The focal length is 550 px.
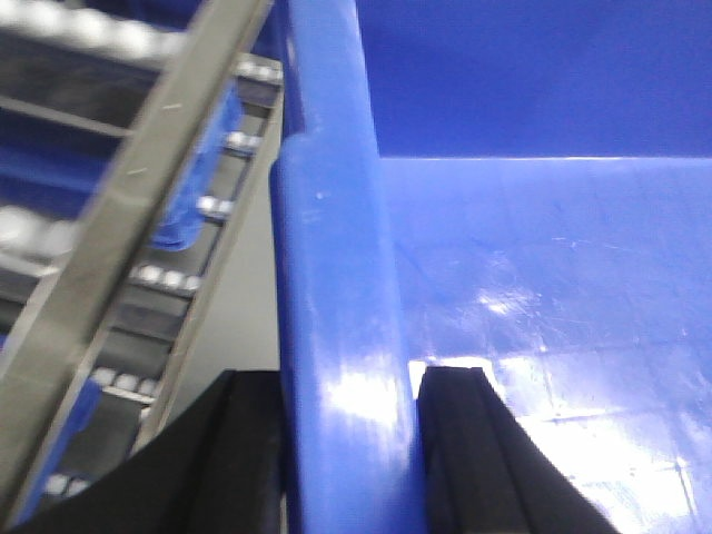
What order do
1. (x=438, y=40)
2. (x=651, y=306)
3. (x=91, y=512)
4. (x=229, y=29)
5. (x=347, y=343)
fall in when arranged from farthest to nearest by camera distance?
(x=229, y=29) > (x=651, y=306) > (x=438, y=40) > (x=347, y=343) > (x=91, y=512)

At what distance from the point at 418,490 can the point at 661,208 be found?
1.033 ft

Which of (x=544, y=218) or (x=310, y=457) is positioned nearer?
(x=310, y=457)

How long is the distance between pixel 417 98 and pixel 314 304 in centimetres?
19.5

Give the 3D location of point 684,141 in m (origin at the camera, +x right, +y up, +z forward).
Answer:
(0.208, 0.063, 0.341)

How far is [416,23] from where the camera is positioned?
24.4 cm

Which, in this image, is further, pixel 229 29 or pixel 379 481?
pixel 229 29

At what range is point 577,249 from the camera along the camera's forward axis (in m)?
0.31

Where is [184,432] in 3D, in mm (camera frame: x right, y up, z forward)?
(-25, -29, 85)

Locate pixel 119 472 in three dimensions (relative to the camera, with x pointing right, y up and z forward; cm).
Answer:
(-3.1, -3.1, 7.5)

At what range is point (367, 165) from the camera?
0.365ft

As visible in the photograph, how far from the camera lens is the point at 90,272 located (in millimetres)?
318

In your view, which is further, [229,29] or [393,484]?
[229,29]

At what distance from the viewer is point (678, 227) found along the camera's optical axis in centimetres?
33.2

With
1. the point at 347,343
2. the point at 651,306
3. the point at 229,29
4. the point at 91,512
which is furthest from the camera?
the point at 229,29

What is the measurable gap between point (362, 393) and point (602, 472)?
22.9 cm

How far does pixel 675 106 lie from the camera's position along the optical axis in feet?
1.02

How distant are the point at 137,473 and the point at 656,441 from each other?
0.28 m

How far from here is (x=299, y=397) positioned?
0.287 feet

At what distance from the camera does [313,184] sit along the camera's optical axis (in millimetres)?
107

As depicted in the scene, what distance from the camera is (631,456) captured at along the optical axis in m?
0.27

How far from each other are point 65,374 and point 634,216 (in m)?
0.35

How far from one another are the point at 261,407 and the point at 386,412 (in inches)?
0.84
